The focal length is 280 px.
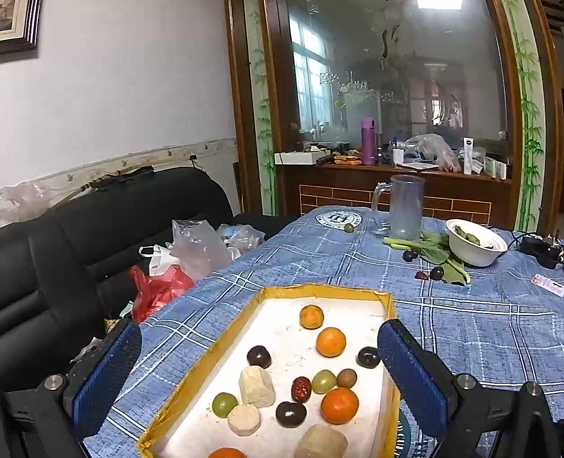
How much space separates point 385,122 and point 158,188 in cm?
114.2

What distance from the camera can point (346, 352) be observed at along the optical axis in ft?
1.00

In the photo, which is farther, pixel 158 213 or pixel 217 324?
pixel 158 213

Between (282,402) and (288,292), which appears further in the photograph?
(288,292)

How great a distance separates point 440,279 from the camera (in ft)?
1.45

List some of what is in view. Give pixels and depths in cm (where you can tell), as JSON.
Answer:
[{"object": "shallow yellow-rimmed tray", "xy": [188, 381], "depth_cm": 22.9}, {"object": "black sofa", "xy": [11, 287]}, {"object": "red date", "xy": [301, 388], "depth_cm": 24.1}]

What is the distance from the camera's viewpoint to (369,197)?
1.26 m

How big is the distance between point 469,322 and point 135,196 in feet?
3.86

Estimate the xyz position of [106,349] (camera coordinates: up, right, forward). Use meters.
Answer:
(-0.039, -0.057, 0.072)

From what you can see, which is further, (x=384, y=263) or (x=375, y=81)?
(x=375, y=81)

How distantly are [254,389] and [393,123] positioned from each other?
1369 mm

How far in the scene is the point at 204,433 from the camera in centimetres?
20.0

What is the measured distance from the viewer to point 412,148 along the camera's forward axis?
122.3cm

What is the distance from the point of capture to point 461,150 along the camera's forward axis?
102.8 centimetres

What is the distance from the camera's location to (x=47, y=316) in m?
0.62

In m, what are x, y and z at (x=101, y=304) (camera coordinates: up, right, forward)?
(-0.253, -0.603, 0.775)

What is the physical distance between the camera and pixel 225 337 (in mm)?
300

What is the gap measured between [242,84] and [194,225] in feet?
3.41
